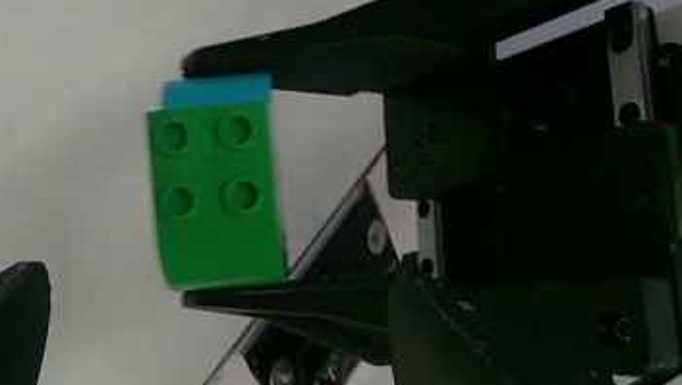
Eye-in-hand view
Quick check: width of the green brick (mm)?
A grasp on the green brick requires a jaw opening of about 30 mm.
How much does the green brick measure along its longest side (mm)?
Taking its longest dimension, the green brick measures about 45 mm.
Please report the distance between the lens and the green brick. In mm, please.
The camera sees the green brick at a depth of 189 mm.
